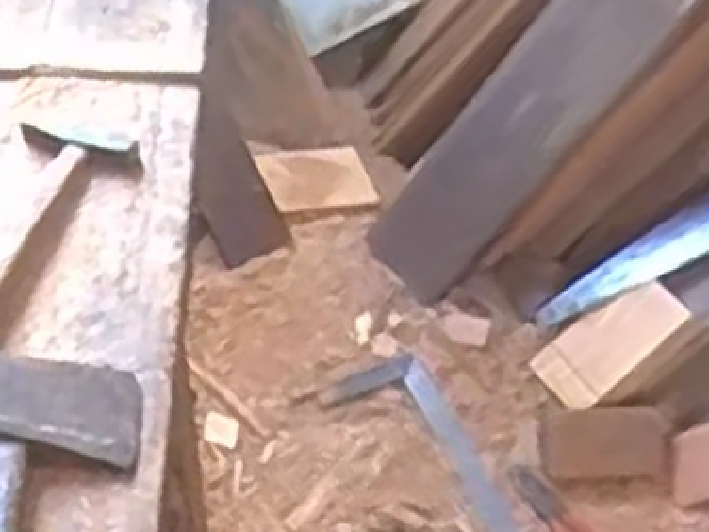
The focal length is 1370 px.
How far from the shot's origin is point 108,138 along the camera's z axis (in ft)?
3.220

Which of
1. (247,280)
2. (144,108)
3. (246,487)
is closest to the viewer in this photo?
(144,108)

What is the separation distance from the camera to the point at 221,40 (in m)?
1.648

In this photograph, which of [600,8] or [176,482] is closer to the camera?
[176,482]

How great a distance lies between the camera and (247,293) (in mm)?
1619

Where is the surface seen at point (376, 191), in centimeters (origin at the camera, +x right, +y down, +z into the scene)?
(2.5, -9.5, 178.8)

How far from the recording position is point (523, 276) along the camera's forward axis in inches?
65.44

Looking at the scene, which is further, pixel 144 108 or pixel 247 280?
pixel 247 280

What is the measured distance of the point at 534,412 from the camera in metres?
1.565

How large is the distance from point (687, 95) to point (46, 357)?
93.9cm

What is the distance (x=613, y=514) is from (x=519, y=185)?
0.375m

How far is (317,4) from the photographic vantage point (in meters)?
1.856

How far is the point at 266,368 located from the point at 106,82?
592 mm

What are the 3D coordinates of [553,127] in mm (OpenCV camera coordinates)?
(213, -151, 1559)

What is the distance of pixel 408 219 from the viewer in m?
1.635

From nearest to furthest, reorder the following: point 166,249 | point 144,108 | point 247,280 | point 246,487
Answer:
1. point 166,249
2. point 144,108
3. point 246,487
4. point 247,280

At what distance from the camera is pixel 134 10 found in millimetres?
1130

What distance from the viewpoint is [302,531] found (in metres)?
1.448

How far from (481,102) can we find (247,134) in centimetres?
29.7

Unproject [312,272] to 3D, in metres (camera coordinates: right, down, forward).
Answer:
(-0.052, 0.008, 1.642)

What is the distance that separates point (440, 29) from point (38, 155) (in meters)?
0.934

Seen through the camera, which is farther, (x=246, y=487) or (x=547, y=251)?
(x=547, y=251)

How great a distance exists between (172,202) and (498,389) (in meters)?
0.708
